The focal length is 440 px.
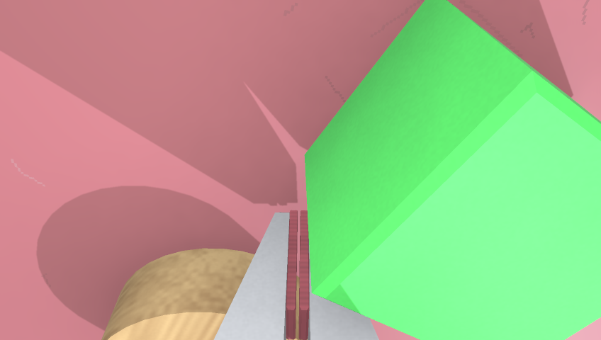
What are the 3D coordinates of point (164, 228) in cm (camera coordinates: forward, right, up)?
(11.5, -3.5, -1.5)

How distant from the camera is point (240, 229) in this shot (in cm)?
11.5

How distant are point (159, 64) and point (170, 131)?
1.6 centimetres

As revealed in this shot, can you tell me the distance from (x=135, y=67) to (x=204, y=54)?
0.015 metres

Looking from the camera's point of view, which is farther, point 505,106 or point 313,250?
point 313,250

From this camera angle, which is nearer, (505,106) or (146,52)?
(505,106)

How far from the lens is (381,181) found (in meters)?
0.065

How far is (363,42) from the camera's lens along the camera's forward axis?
0.088 m

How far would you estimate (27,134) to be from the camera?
98 millimetres

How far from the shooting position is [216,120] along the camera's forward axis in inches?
3.82

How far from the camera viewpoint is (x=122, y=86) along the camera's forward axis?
0.092 meters

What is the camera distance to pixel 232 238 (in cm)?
11.7

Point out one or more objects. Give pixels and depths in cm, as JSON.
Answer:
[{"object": "cube", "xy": [458, 192], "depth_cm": 5.5}]

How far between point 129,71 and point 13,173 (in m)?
0.041

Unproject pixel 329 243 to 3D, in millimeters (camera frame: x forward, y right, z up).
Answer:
(70, 5, -12)

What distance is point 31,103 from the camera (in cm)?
9.4

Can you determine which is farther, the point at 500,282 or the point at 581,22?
the point at 581,22
